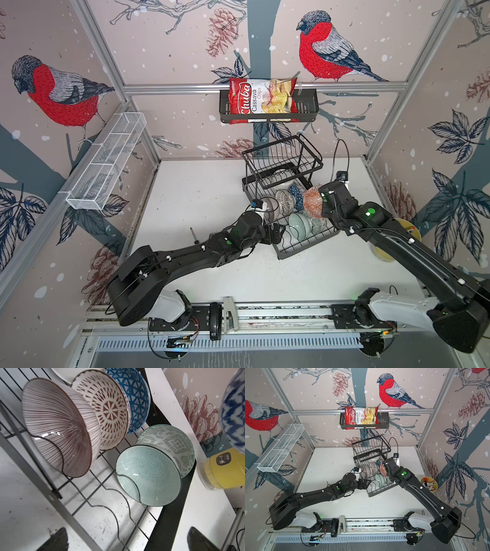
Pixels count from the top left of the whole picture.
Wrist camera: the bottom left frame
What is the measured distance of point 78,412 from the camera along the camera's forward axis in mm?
126

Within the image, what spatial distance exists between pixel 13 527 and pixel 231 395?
0.910 feet

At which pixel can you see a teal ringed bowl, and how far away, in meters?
[150, 476], 0.227 meters

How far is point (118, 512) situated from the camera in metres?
0.23

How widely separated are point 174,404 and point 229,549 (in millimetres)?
506

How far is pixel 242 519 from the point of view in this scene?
18.68 inches

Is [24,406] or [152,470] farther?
[152,470]

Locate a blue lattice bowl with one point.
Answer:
[134,397]

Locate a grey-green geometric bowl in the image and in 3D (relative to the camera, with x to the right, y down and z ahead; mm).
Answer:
[172,442], at (99, -32, 248)

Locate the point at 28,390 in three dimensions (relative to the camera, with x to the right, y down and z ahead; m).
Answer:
(-0.112, -0.077, 0.157)

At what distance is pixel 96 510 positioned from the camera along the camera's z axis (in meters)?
0.21

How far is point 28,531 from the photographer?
165 millimetres

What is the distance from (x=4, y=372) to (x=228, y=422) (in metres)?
0.33

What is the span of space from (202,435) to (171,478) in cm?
50.4

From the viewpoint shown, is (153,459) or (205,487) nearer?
(153,459)

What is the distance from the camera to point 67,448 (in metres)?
0.20

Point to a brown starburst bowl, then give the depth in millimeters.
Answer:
(105, 409), 242 millimeters

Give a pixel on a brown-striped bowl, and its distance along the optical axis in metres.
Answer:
(56, 429), 0.196 metres

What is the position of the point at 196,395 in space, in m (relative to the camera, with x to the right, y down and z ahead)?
(0.339, -0.273, 0.571)

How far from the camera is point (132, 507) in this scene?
0.812ft

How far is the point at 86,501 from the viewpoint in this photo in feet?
0.69

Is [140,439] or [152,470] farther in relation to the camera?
[140,439]
